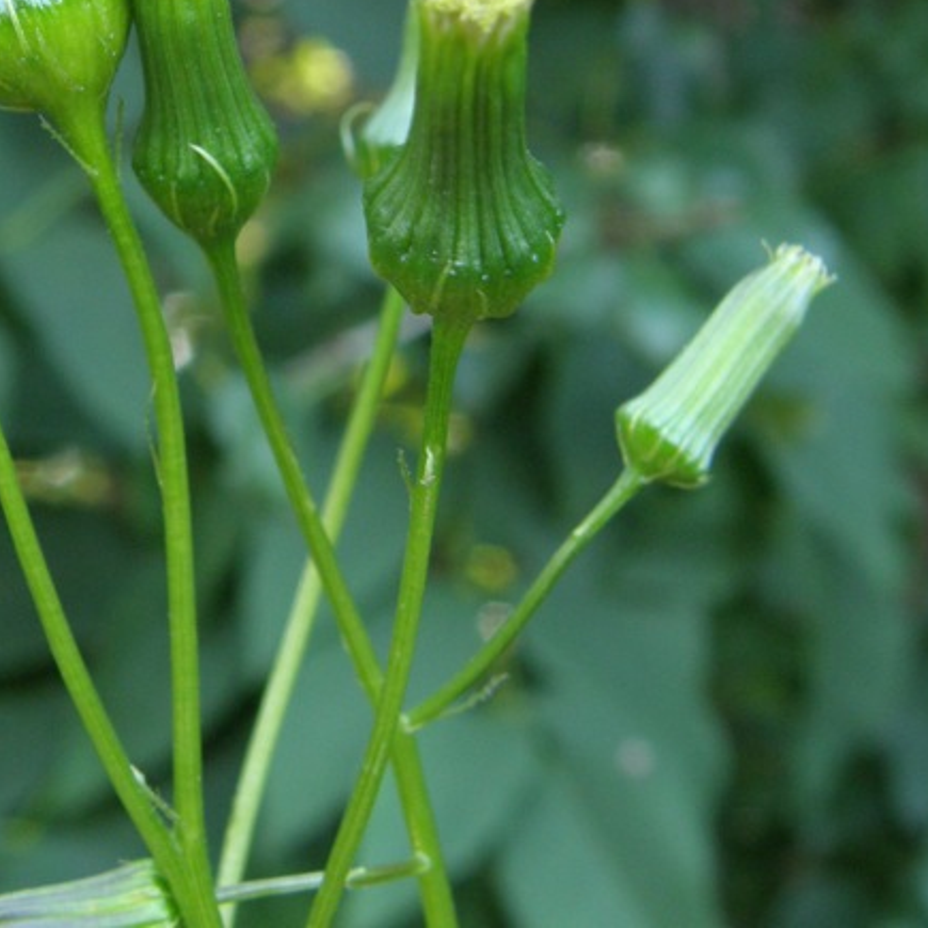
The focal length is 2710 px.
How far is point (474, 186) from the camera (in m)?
0.09
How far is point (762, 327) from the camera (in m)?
0.10
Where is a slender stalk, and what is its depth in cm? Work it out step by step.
Position in the image: (306, 604)
Edge pixels: (229, 920), (395, 293)
Apparent size = sqrt((395 - 229)^2 + (920 - 293)^2) = 649 px
True size: about 2.4 cm
Depth = focal length * true size / apparent size = 2710 * 2.4 / 649 = 10.0 cm
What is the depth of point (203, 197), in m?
0.09
